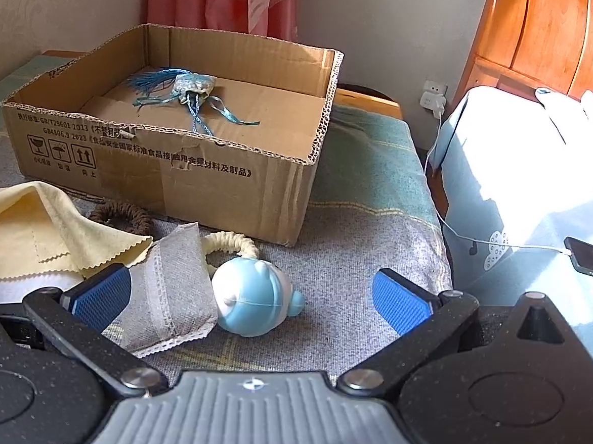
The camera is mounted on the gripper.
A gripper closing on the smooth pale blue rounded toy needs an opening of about 4.4 cm.
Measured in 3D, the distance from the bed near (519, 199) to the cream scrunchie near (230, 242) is 64.6 cm.
